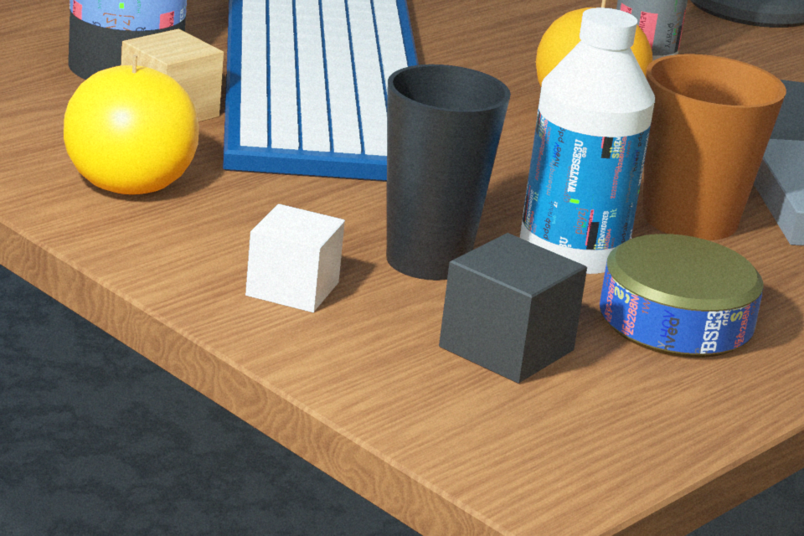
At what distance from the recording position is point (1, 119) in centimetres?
126.2

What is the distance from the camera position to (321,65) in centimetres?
135.3

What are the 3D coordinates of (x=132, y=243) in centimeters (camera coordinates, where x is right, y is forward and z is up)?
(-14.9, 113.0, 1.4)

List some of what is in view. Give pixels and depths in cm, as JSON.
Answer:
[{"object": "bottle", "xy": [590, 145], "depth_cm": 112.0}, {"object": "cup", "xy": [706, 141], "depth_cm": 117.3}]

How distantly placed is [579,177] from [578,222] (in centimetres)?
2.7

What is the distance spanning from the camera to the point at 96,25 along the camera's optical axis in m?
1.312

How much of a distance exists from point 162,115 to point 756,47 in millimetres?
557

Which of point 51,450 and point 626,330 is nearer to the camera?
point 626,330

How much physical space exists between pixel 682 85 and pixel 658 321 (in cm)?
21.8

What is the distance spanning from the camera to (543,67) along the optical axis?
1.341m

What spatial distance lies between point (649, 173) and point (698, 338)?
0.170 meters

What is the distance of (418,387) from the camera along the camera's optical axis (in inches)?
40.21

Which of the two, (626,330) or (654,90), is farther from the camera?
(654,90)

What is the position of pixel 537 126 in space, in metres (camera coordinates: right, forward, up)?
(0.076, 1.145, 0.080)

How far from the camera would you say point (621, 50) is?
1.117 metres

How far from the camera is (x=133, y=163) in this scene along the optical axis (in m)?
1.147

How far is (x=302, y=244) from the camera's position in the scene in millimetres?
1065

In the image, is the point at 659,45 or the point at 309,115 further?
the point at 659,45
